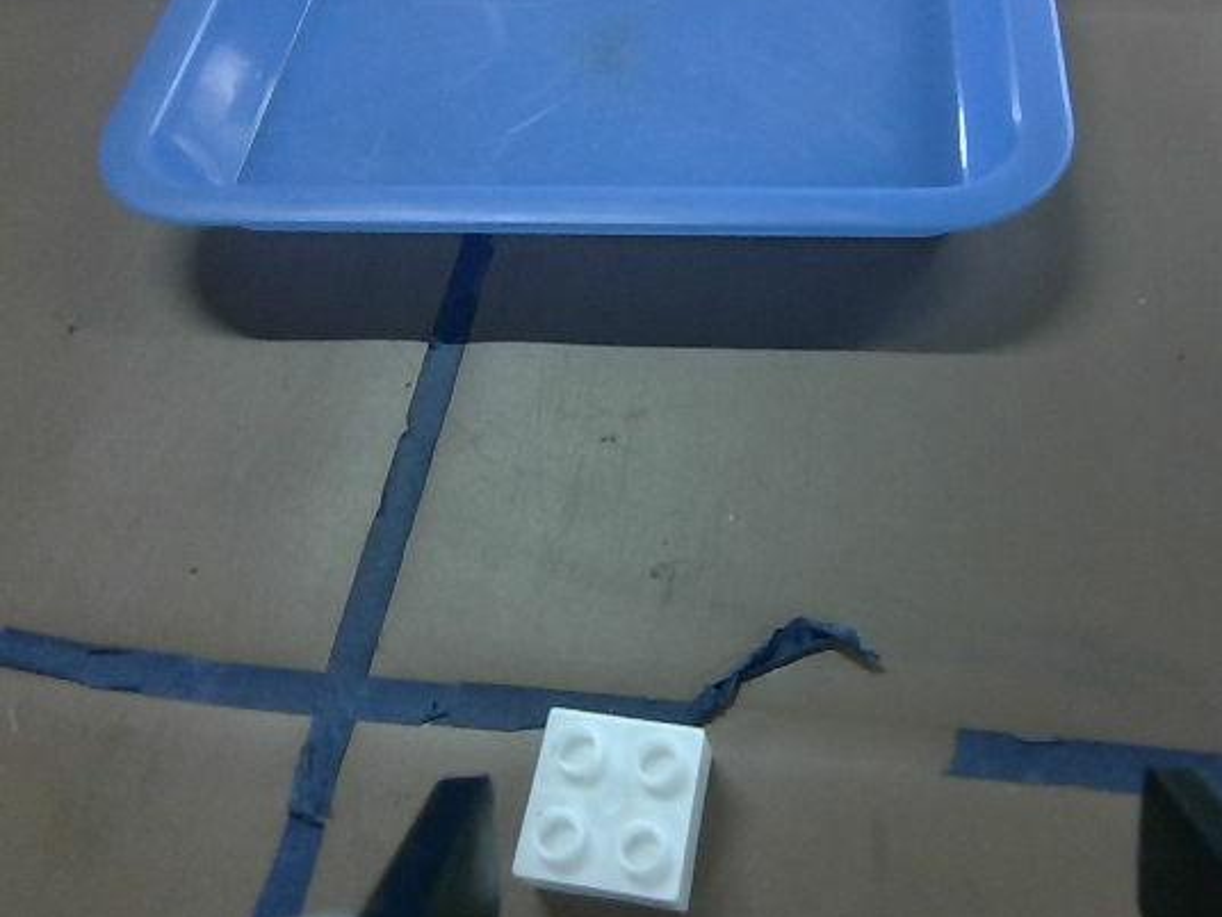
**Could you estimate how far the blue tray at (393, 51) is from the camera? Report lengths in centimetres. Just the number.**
34.8

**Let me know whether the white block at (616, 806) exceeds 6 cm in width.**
No

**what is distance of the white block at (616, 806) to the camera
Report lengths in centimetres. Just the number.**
20.2

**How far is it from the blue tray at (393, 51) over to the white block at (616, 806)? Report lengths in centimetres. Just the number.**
25.9

